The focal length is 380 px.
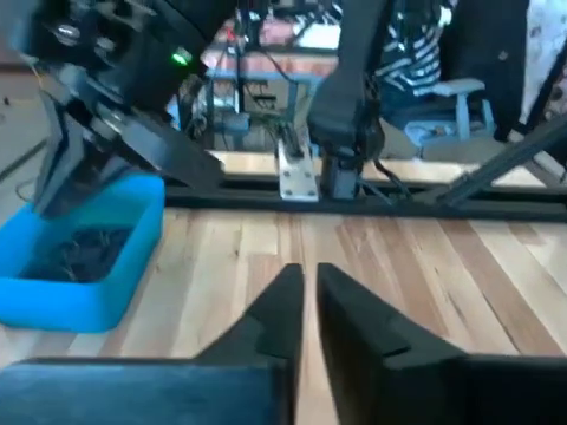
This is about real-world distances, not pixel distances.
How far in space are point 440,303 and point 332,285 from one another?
350 millimetres

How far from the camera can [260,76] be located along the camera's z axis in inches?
57.10

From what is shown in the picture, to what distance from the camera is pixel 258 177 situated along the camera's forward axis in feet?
1.857

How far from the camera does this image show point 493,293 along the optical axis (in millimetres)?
412

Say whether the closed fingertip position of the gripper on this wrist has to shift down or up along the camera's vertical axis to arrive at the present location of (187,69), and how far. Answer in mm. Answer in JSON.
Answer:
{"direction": "up", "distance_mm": 111}

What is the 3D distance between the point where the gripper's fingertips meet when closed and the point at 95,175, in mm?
194

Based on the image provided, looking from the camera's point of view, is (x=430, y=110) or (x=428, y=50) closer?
(x=428, y=50)

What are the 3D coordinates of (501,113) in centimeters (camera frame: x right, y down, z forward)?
(108.8, -49.3, 191.8)

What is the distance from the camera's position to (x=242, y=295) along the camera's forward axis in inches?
15.29

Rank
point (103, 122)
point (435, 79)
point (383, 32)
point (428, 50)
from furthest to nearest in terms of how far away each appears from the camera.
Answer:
point (435, 79), point (428, 50), point (383, 32), point (103, 122)

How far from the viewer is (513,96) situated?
1.870 metres

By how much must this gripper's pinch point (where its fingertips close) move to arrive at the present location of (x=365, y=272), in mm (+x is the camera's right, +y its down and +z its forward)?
(83, 47, 320)

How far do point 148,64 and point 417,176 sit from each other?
495 millimetres

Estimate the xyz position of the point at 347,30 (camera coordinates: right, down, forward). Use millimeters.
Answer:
(72, -206, 433)

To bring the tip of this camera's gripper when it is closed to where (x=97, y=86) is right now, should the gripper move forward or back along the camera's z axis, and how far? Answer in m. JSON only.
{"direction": "forward", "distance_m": 0.106}

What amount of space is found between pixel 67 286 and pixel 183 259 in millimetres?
146

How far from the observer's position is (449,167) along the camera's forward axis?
65.8 centimetres

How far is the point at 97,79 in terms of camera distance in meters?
0.213

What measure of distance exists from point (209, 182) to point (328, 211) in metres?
0.323

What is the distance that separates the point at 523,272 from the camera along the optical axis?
0.446 m

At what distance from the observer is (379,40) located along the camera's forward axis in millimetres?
429

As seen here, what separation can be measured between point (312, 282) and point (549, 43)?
3.453 m

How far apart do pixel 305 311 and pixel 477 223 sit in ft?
0.986

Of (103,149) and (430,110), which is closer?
(103,149)

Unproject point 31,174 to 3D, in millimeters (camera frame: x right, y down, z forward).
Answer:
(-1561, -238, 2326)

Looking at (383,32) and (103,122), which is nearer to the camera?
(103,122)

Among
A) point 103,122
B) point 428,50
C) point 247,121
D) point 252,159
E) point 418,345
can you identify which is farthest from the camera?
point 247,121
